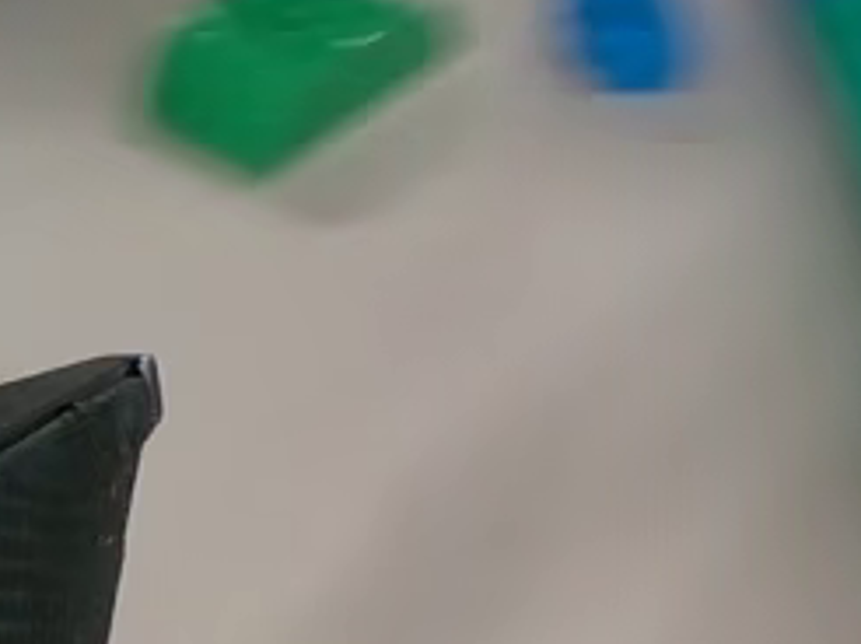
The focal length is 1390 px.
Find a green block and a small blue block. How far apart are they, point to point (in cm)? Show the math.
Green block: at (299, 47), depth ~ 26.3 cm
Small blue block: at (628, 33), depth ~ 29.6 cm
Offset in the image plane ~ 6.4 cm
Depth offset = 29.6 - 26.3 = 3.3 cm
Straight-line distance = sqrt(offset in the image plane**2 + depth offset**2) = sqrt(6.4**2 + 3.3**2) = 7.2 cm
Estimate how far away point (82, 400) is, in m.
0.090
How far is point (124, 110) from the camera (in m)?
0.274
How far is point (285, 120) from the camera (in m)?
0.259
